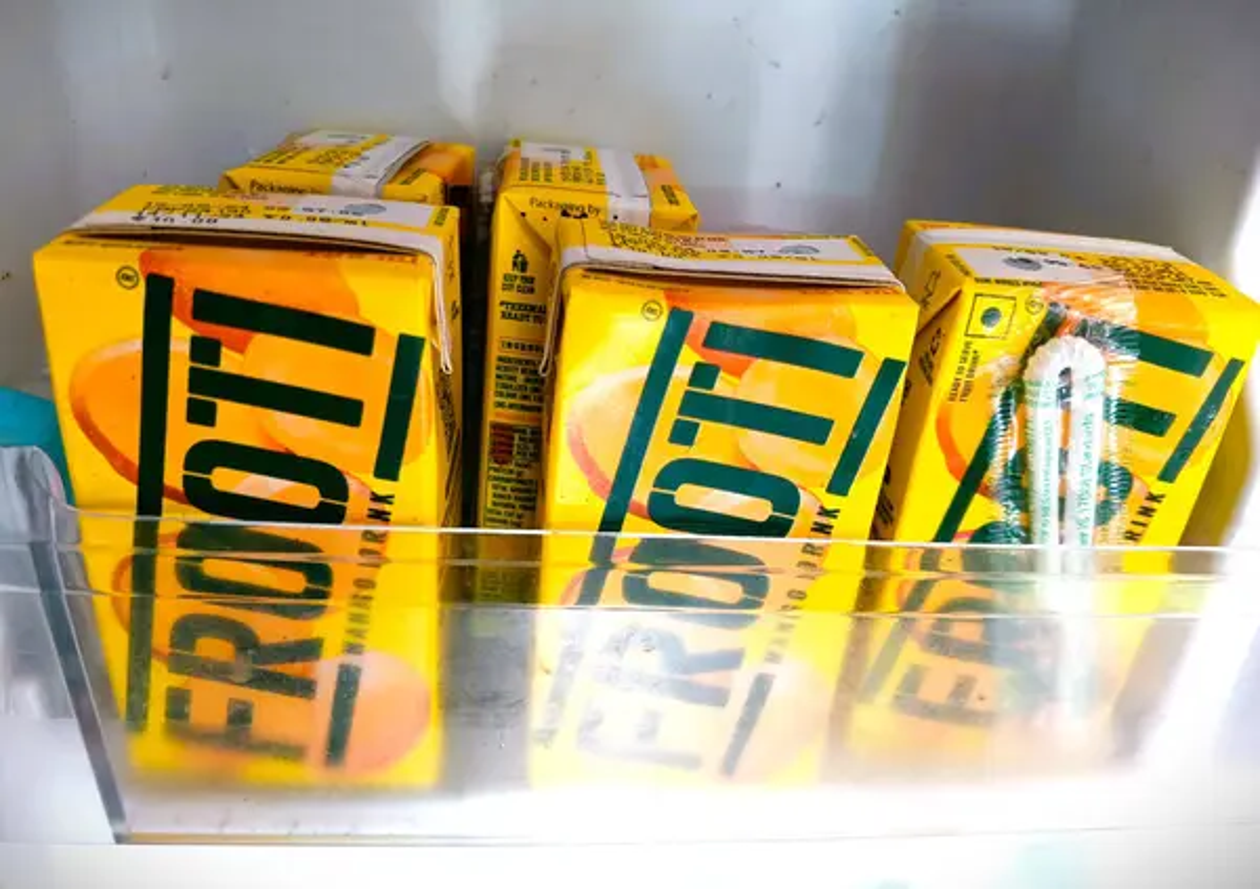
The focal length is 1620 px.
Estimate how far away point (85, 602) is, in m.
0.261
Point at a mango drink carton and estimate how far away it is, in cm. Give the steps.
Position in the image: (271, 455)
Edges: (234, 198), (297, 782)
Span in pixels = sqrt((297 - 234)^2 + (782 - 198)^2) = 587 px
True span ≈ 9.7 cm
Distance from the camera = focal length * true span / span in pixels = 1620 * 9.7 / 587 = 26.8 cm
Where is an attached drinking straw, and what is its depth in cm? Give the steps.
Position in the image: (1074, 492)
Edges: (1061, 337), (1074, 724)
Span in pixels = sqrt((1074 - 1061)^2 + (724 - 337)^2) = 387 px
True span ≈ 6.7 cm
Distance from the camera = focal length * true span / span in pixels = 1620 * 6.7 / 387 = 28.0 cm
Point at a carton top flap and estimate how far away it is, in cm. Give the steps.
Position in the image: (288, 228)
Edges: (74, 223), (456, 249)
Span in pixels = sqrt((456 - 74)^2 + (249 - 223)^2) = 383 px
True span ≈ 6.5 cm
Distance from the camera = focal length * true span / span in pixels = 1620 * 6.5 / 383 = 27.5 cm
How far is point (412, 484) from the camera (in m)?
0.277
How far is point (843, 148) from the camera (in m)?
0.376
